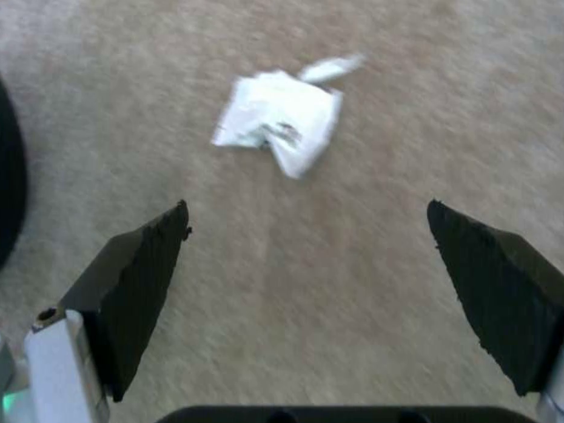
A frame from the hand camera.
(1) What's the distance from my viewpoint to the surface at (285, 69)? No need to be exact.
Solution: 20 centimetres.
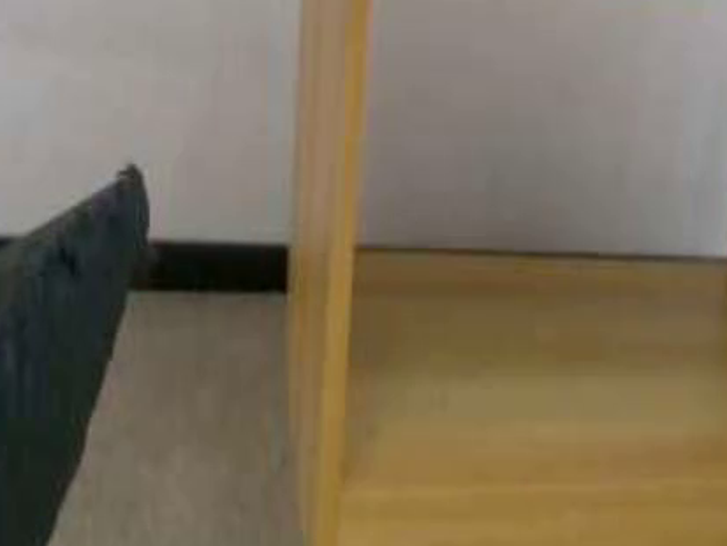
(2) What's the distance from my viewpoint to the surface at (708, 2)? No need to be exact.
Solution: 103 centimetres.
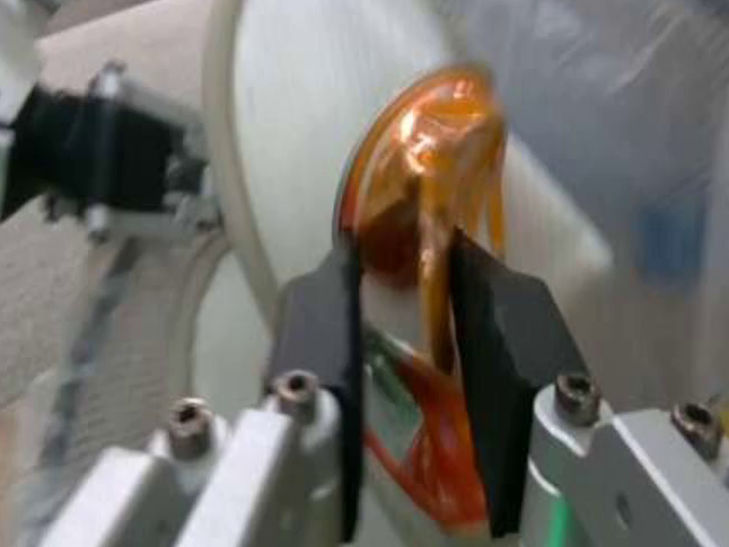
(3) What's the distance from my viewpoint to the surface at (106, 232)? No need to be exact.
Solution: 17 centimetres.
